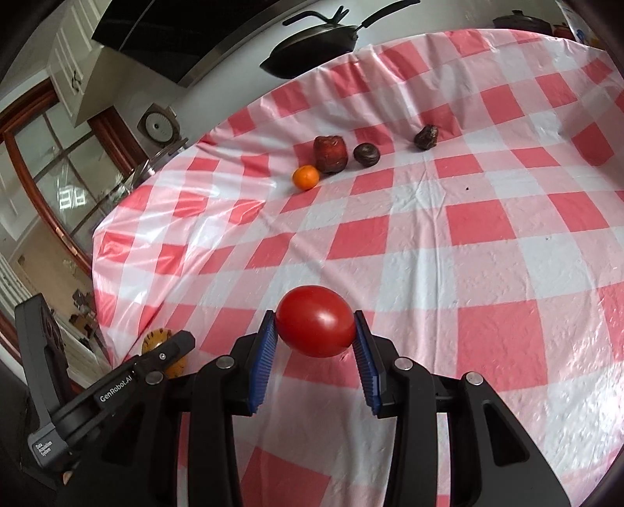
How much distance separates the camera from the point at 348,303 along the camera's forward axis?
17.7 centimetres

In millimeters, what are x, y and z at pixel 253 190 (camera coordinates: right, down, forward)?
(-110, -127, 424)

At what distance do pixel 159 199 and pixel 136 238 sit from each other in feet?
0.268

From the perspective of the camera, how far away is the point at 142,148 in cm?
124.8

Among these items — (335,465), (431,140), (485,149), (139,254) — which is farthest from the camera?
(139,254)

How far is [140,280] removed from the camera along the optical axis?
0.318m

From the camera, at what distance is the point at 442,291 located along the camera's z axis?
0.145 meters

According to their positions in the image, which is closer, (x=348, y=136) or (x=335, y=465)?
(x=335, y=465)

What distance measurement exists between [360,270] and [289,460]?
15.2 centimetres

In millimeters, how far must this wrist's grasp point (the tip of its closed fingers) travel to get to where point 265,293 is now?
114

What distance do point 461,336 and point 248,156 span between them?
1.470 feet

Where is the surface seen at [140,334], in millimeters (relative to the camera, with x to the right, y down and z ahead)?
(-278, 122, 300)

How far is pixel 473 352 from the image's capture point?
10.6 centimetres

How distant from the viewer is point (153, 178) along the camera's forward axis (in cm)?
36.6

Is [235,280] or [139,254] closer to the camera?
[235,280]

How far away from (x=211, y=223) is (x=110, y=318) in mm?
243

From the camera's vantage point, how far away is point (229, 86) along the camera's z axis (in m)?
0.838

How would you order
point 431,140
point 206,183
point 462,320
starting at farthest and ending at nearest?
point 206,183 > point 431,140 > point 462,320

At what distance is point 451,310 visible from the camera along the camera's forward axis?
0.431ft

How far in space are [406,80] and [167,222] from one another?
1.470ft

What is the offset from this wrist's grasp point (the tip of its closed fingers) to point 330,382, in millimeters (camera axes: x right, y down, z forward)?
(10, 41, 7)

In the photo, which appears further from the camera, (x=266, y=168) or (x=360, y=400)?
(x=266, y=168)

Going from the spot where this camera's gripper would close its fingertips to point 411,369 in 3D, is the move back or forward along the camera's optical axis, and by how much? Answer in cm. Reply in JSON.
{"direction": "back", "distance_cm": 5.7}

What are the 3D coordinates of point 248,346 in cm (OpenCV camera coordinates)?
(-2.6, 3.5, 9.0)

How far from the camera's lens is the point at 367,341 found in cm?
9.2

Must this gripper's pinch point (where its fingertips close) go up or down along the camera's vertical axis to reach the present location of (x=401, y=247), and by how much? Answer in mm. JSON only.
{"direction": "up", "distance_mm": 46}

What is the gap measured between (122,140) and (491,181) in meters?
1.920
